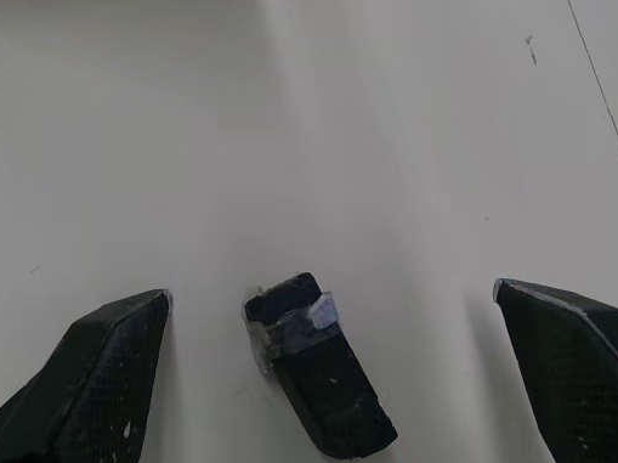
Give the depth of the small black block @ (318, 373) relative to the camera. Round it. The depth is 0.09 metres.
Which is the more distant of the spot at pixel (587, 56) and the spot at pixel (46, 284)? The spot at pixel (587, 56) is further.
Which of the two, the spot at pixel (226, 260) or the spot at pixel (516, 26), is further from the camera? That would be the spot at pixel (516, 26).
What distance separates the spot at pixel (590, 73) from the camera? Round it. Its depth is about 0.17 metres.
Distance, the small black block @ (318, 373) to the spot at pixel (396, 252)? Round it. Around 0.04 metres, point to point.
How far off is the spot at pixel (474, 453) from whoever took this picture? Round it. I'd estimate 0.11 metres.
the camera and the spot at pixel (396, 252) more than 0.17 metres apart? Nope.
